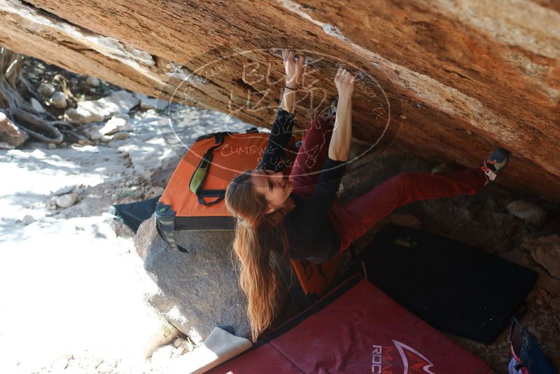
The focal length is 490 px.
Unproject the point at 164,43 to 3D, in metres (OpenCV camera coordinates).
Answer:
(-0.67, -0.83, 2.82)

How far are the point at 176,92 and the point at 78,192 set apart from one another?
7.88ft

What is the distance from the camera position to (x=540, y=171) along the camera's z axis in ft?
8.91

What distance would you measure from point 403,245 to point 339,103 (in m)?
1.54

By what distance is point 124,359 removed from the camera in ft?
9.95

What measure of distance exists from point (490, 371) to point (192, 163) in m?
2.07

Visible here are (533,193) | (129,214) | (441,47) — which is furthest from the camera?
(129,214)

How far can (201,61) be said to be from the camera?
2975 mm

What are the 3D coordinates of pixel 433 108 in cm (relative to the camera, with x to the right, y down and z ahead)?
(76, -38, 240)

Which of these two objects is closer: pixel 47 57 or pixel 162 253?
pixel 162 253

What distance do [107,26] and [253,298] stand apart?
1769 millimetres

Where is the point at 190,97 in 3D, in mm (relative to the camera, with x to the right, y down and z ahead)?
(-591, -591, 3227)

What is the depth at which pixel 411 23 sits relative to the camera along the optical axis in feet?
4.70

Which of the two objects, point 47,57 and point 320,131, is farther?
point 47,57

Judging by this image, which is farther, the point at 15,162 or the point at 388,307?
the point at 15,162

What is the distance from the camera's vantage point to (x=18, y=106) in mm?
7141

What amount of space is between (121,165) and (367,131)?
11.8 ft

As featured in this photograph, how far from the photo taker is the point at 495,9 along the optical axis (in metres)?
1.21

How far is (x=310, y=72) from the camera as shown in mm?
2404

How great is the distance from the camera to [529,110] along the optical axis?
5.82 feet

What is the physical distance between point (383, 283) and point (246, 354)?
1003 mm

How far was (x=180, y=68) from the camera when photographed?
324 centimetres

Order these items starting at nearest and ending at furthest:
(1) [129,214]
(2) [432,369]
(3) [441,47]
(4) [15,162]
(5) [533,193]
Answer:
(3) [441,47] < (2) [432,369] < (5) [533,193] < (1) [129,214] < (4) [15,162]
